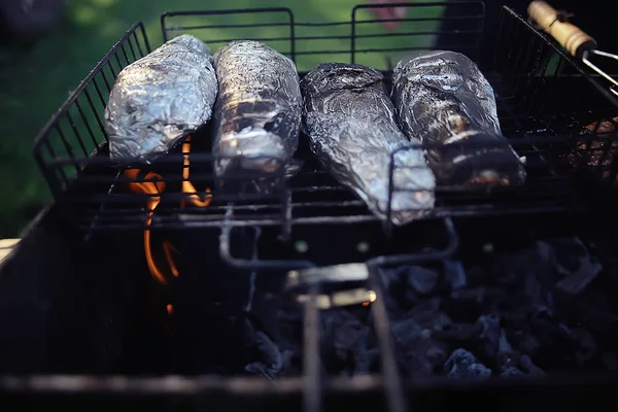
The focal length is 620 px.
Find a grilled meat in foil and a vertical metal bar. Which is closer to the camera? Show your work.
Grilled meat in foil: pixel (365, 141), depth ≈ 52.1 cm
Vertical metal bar: pixel (390, 195), depth ≈ 45.4 cm
Comparison: 45.4 < 52.1
Closer to the camera: vertical metal bar
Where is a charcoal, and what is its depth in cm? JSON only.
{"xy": [262, 353], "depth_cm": 53.7}
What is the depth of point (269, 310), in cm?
55.9
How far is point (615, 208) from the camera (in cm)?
50.2
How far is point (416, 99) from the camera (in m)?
0.564
